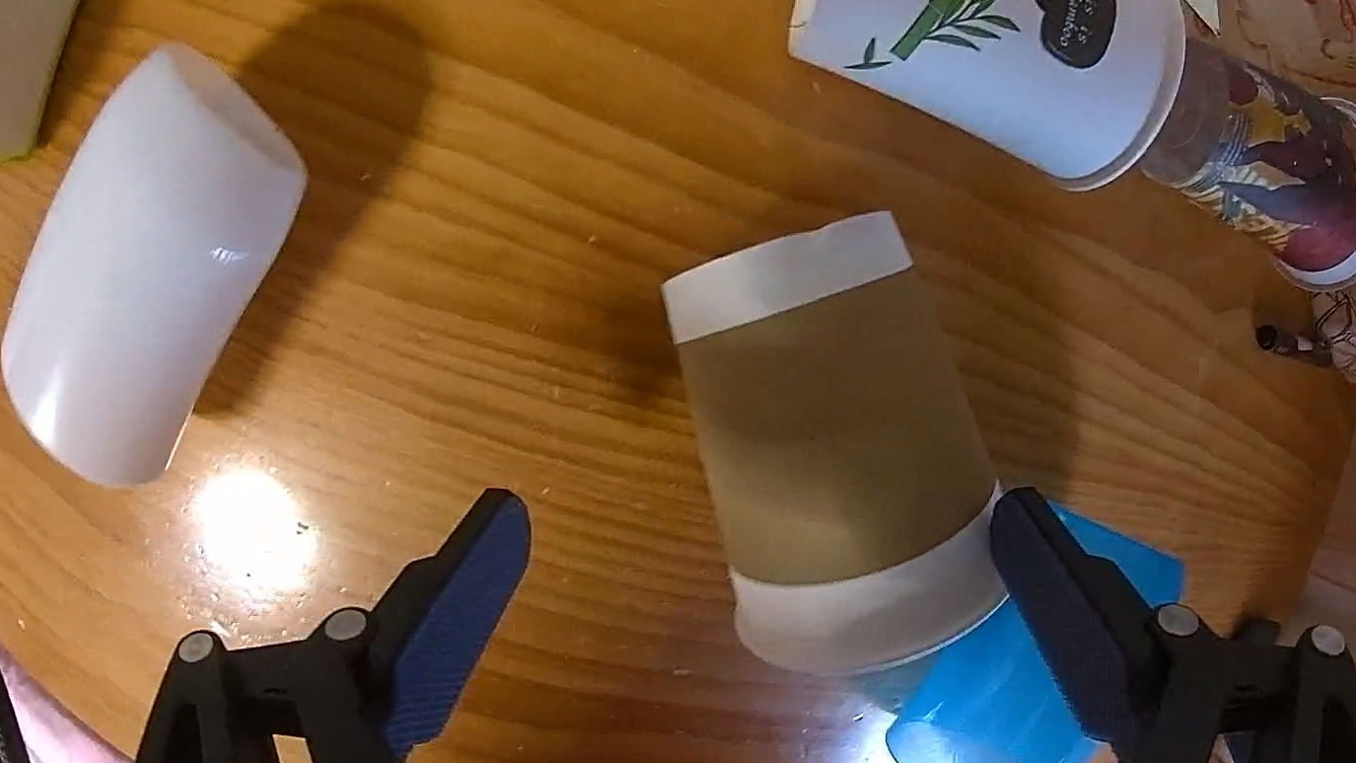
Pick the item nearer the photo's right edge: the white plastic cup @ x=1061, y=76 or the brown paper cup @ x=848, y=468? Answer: the white plastic cup
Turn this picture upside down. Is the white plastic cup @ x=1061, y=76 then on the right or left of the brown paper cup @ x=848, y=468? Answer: left
